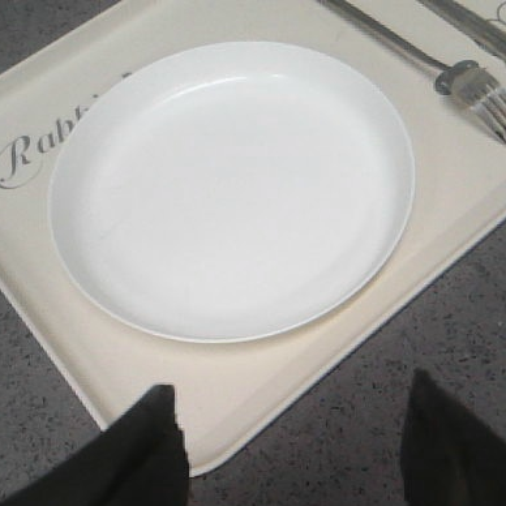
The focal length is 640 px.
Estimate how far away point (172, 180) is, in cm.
34.5
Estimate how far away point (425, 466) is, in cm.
10.7
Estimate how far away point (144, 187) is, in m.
0.345
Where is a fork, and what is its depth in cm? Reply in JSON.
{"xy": [464, 81], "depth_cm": 35.0}
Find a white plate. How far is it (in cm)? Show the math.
Location: (234, 188)
Endpoints: (50, 191), (412, 191)
Span in the image = 412 - 50 = 362 px
Real span ≈ 18.4 cm
Depth = focal length · real span / span in the image = 640 · 18.4 / 362 = 32.5 cm
